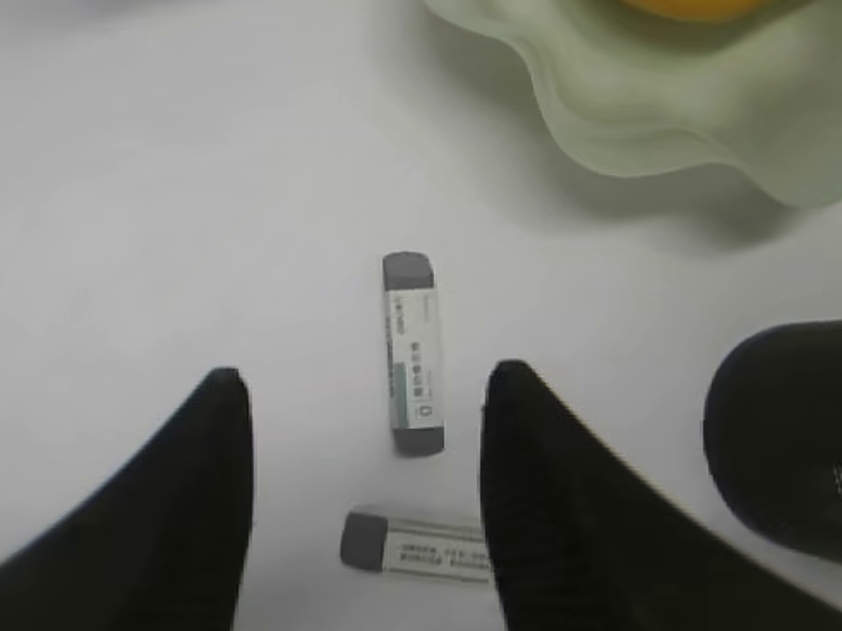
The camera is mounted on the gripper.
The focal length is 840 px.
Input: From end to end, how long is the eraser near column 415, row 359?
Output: around 6.5 centimeters
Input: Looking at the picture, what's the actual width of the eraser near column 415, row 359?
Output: Probably around 1.6 centimeters.
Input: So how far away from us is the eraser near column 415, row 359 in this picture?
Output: The depth is 26.5 centimeters.
